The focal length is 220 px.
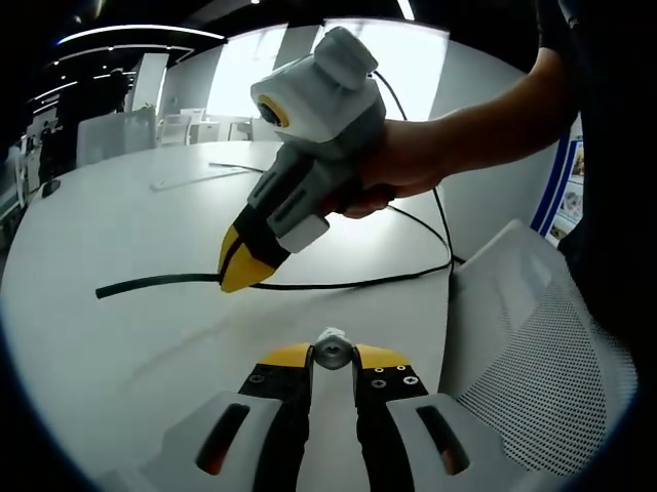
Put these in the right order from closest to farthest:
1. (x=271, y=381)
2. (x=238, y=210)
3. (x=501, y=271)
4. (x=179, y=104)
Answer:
(x=271, y=381), (x=501, y=271), (x=238, y=210), (x=179, y=104)

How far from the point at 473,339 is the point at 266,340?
9.92 inches

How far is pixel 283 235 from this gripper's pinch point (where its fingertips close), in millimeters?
77

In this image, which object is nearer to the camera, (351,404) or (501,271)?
(351,404)

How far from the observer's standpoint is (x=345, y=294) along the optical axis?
0.249 meters

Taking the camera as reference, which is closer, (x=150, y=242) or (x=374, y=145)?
(x=374, y=145)

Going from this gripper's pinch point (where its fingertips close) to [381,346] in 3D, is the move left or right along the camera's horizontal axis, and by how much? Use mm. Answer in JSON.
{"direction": "right", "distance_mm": 45}

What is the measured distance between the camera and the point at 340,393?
0.474 ft

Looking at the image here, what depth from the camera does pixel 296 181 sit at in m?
0.161

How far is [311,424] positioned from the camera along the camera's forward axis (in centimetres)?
11.6

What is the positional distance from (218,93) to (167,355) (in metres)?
5.076

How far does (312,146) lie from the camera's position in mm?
128

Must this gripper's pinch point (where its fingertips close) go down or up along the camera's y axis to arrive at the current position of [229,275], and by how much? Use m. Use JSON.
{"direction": "up", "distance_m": 0.038}

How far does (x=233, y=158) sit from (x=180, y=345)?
74.4 cm

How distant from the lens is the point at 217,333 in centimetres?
15.8

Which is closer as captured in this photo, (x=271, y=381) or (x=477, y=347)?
(x=271, y=381)

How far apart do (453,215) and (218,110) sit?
4645 millimetres

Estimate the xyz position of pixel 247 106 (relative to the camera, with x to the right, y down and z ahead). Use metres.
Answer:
(-1.493, -2.536, 3.051)

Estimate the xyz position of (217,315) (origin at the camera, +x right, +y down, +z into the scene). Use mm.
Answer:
(-106, 62, 174)

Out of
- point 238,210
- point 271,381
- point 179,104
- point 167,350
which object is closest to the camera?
point 271,381

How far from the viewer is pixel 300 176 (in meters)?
0.160

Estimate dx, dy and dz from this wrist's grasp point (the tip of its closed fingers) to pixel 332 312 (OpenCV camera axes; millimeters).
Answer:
(-3, 8, 105)

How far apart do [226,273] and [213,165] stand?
0.584 m

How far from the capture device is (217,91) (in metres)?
3.217

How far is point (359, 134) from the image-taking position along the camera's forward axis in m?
0.122

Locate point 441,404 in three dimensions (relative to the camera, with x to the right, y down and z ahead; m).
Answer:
(0.036, 0.051, 0.050)

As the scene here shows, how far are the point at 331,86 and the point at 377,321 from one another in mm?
219
